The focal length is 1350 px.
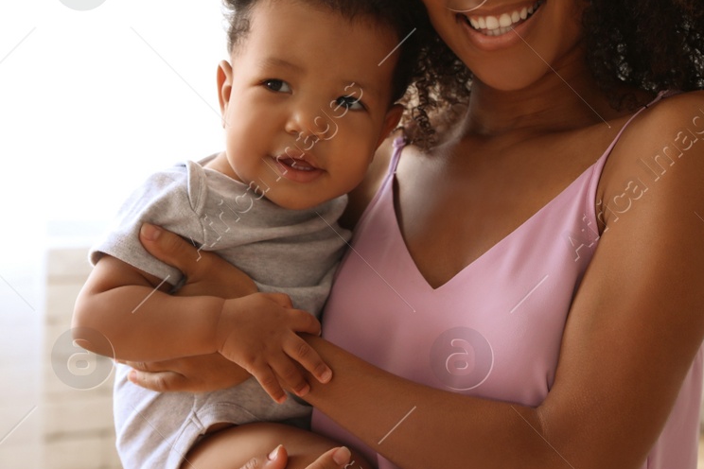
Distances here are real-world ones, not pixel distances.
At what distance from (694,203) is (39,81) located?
2059 mm

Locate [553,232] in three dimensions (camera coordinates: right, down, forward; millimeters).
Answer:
(206, -3, 1404)

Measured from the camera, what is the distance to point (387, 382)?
133cm

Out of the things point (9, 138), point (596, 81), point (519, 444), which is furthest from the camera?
point (9, 138)

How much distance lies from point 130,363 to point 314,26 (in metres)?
0.43

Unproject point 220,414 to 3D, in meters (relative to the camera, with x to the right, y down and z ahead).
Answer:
(-0.15, 0.20, 1.50)

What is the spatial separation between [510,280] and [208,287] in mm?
328

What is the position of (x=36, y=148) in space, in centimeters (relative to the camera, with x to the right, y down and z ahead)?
(-72, -19, 304)

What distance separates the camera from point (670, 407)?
1.32 meters

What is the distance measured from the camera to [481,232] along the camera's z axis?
149 cm

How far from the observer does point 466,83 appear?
5.73 ft

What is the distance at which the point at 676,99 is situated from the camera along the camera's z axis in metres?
1.39

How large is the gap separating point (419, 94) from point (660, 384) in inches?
23.1

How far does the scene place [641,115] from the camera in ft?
4.63

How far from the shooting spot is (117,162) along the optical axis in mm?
3258

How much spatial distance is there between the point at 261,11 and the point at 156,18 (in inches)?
73.6

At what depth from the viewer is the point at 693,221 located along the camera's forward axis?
50.8 inches

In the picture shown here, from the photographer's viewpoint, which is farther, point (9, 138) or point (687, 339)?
point (9, 138)

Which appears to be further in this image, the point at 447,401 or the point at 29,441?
the point at 29,441

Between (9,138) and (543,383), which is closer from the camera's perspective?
(543,383)

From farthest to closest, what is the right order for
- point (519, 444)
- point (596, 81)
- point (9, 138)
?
1. point (9, 138)
2. point (596, 81)
3. point (519, 444)

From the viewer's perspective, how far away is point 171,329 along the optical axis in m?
1.40

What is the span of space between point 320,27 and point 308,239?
10.0 inches
